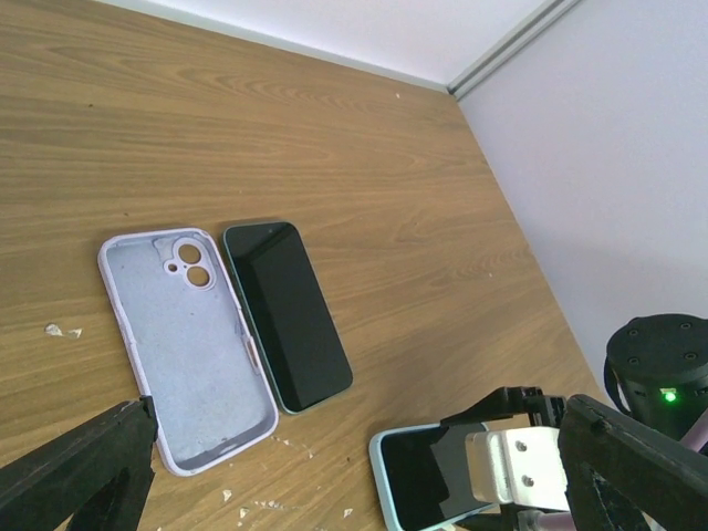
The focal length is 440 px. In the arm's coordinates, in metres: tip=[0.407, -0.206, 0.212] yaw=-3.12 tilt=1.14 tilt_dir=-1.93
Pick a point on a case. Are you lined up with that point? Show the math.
Case: at (188, 340)
Where the gripper would land if lowered straight down: (121, 494)
Gap right in the image: about 0.017 m
Gap up in the image: about 0.090 m
Image right, in the arm's axes = (cos(yaw), sin(yaw)) = (cos(-3.12), sin(-3.12)) = (-1.000, -0.022)
Image up, in the arm's axes = (-sin(yaw), cos(yaw)) = (0.022, -1.000)
Move = gap right * image right + gap up * image up = 0.017 * (-1.000, -0.022) + 0.090 * (0.022, -1.000) = (-0.015, -0.090) m
New position = tip + move = (0.407, -0.206) + (-0.015, -0.090) = (0.392, -0.296) m
Distance to move = sqrt((-0.015)^2 + (-0.090)^2) = 0.091 m
Lined up (within 0.02 m)? 0.091 >= 0.02, so no
